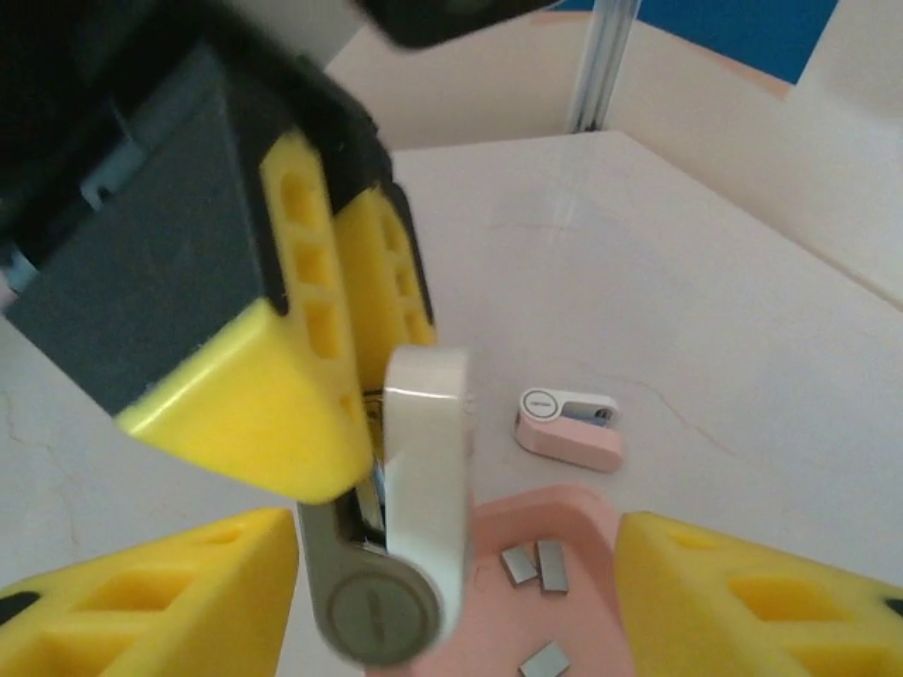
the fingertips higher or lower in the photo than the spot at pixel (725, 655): higher
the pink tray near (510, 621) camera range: 26 cm
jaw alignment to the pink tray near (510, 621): right by 3 cm, down by 17 cm
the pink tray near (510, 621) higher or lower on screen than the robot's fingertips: lower
